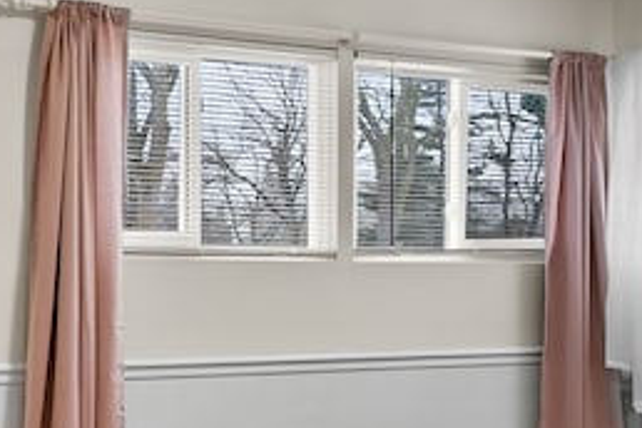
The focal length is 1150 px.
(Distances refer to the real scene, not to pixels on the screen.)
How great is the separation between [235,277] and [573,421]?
1.45 m

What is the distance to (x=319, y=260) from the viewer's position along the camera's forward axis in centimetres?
414

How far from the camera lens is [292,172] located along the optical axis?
4157mm

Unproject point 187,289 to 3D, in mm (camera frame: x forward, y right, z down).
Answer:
(3850, -447, 254)

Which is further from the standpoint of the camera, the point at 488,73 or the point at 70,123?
the point at 488,73

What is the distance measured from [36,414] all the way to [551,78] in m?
2.34

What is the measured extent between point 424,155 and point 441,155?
82mm

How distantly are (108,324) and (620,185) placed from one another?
2.08 meters

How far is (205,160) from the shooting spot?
3.97 metres

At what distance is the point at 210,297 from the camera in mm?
3889

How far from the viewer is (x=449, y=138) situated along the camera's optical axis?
177 inches

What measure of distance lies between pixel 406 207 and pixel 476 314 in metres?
0.50

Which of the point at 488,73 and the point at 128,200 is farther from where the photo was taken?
the point at 488,73

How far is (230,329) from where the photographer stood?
392 cm

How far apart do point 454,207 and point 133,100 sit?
4.36 feet

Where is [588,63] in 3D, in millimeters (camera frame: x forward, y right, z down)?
(4611, 999, -561)

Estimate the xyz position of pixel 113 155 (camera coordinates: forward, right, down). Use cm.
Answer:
(357, -65, -18)

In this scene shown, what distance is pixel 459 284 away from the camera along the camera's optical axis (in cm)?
443

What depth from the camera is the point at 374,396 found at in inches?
165

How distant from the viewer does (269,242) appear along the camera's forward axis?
4.07m

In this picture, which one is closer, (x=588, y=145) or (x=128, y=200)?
(x=128, y=200)
